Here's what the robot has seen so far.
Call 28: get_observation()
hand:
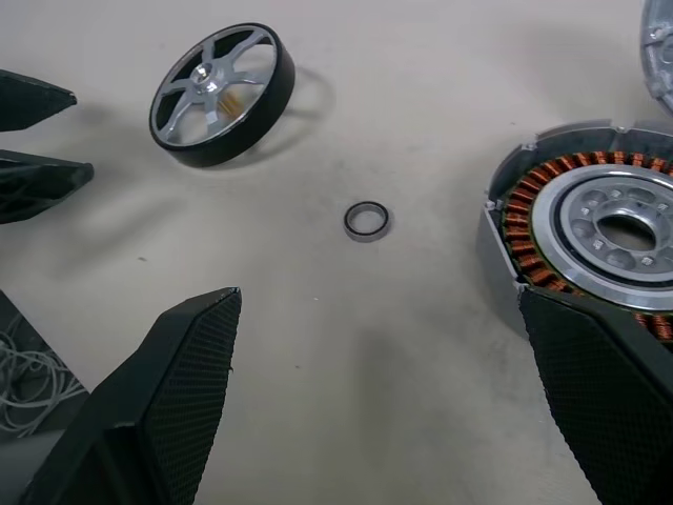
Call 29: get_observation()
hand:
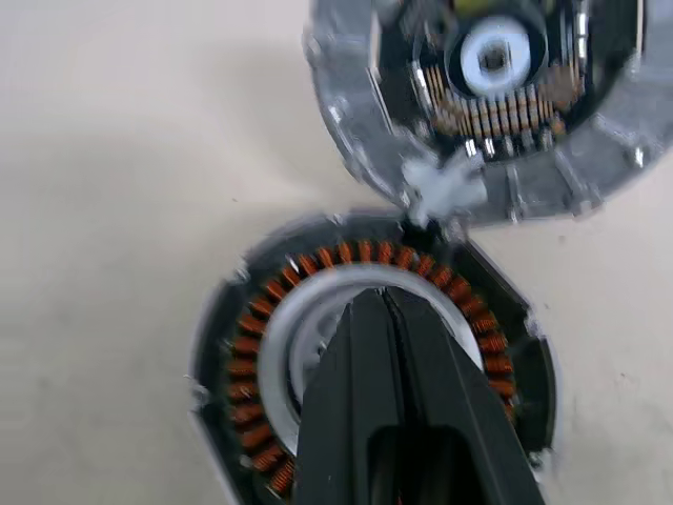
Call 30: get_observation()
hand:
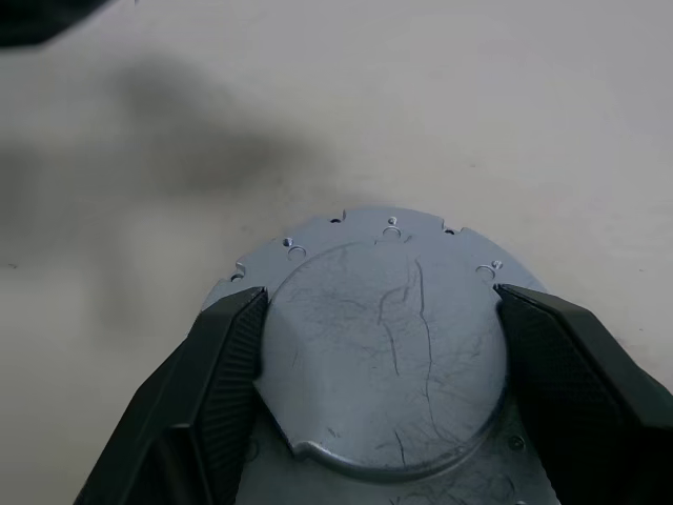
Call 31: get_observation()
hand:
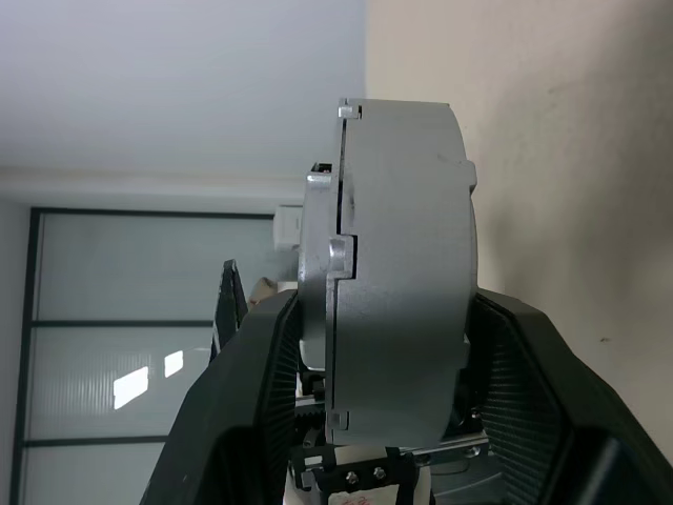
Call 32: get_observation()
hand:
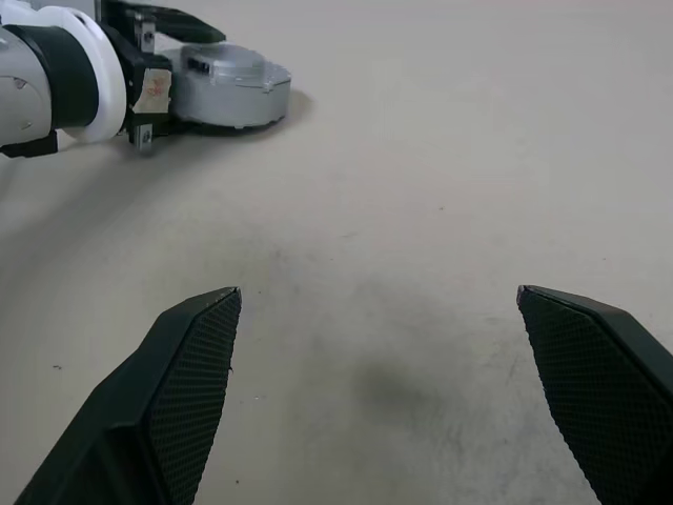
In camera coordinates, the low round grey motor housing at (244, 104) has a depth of 0.261 m.
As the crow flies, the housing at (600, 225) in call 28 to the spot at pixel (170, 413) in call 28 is 0.144 m.
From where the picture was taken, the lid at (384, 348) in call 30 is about 0.086 m away.
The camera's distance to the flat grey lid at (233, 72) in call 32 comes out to 0.249 m.
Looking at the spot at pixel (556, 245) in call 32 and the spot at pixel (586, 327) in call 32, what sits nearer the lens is the spot at pixel (586, 327) in call 32.
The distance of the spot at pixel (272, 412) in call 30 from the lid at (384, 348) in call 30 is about 0.026 m.
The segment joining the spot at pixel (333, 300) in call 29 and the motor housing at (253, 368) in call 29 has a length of 0.028 m.
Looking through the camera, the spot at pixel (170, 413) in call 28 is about 0.063 m away.
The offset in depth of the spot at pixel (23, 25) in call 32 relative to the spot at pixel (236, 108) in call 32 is -0.060 m.
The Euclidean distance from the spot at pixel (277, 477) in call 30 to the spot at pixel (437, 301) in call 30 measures 0.049 m.
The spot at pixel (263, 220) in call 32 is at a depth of 0.214 m.
